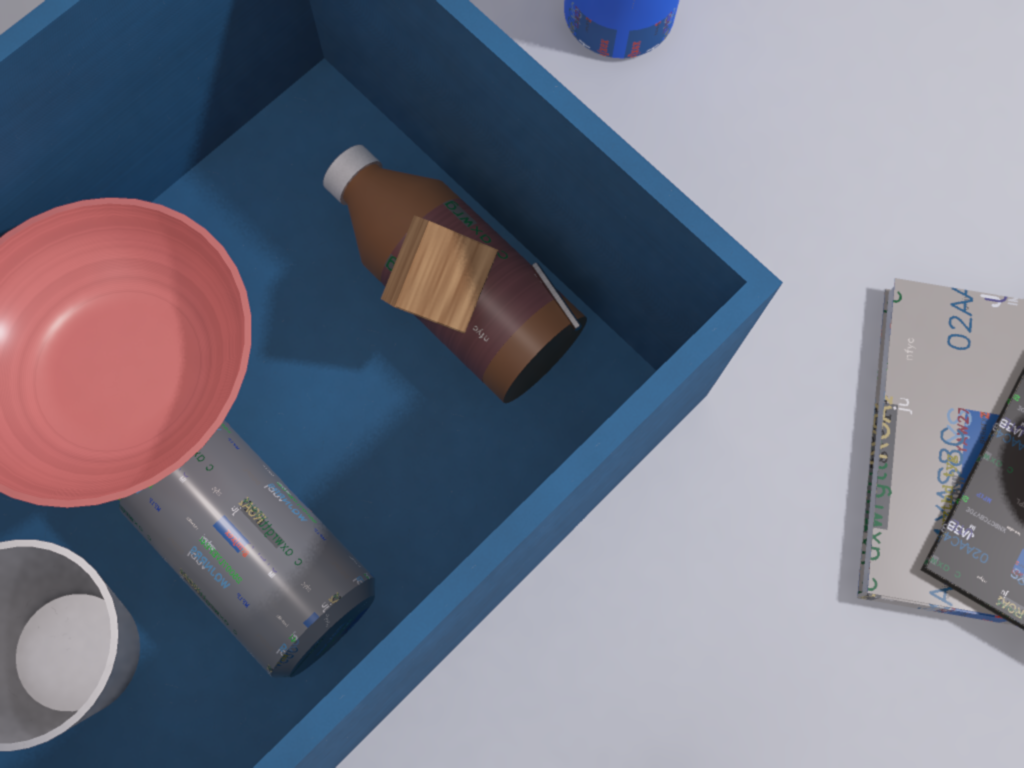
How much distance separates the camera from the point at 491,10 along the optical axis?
68.5 cm

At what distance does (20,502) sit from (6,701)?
0.103 meters

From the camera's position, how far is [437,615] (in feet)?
1.387

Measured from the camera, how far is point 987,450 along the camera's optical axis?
1.938 feet

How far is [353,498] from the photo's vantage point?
60.2cm

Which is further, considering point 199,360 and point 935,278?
point 935,278

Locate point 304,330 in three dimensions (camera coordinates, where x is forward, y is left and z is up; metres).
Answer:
(0.627, 0.111, 0.029)

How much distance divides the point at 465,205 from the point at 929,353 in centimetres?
25.4

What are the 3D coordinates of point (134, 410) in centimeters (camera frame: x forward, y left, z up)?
(54.5, 17.6, -1.2)

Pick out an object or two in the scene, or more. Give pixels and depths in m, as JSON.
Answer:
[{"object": "bottle", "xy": [511, 293], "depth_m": 0.571}, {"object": "block", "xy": [439, 274], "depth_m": 0.547}]

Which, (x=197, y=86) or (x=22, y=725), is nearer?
(x=22, y=725)

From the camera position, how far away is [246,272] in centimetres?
63.5

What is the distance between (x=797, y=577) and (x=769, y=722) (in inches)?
2.89

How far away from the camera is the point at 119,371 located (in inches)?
21.73

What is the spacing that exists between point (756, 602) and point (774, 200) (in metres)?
0.223

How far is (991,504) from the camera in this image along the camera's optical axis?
22.96 inches

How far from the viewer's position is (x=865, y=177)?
25.98 inches

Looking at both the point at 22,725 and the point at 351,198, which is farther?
the point at 351,198
